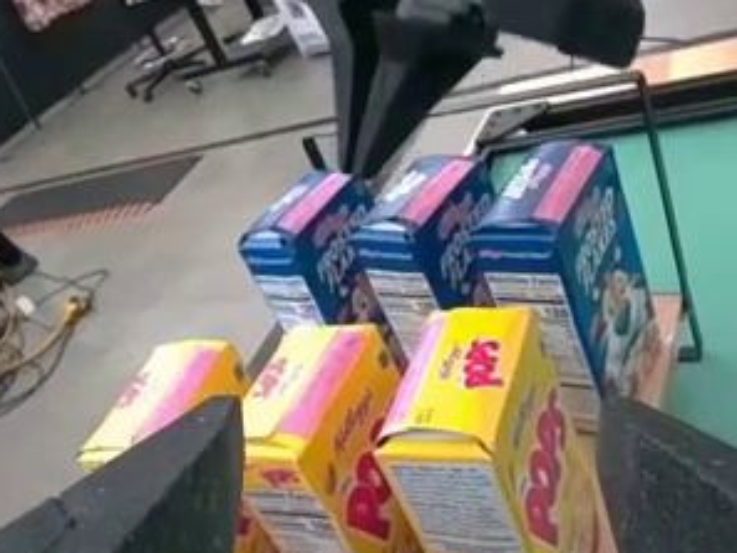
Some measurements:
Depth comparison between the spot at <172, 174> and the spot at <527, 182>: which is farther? Farther: the spot at <172, 174>
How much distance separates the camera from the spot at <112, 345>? Roughly 8.7 ft from the viewpoint.
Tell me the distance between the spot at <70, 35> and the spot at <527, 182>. Close to 19.4 ft.
